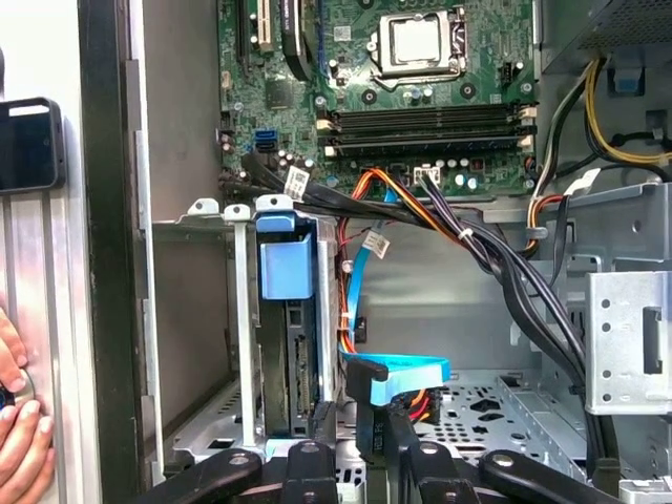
distance from camera to the surface at (41,69): 0.367 m
the disk at (286,316) observed depth: 0.200 m
the surface at (133,191)-the surface at (69,427) closer to camera: the surface at (133,191)
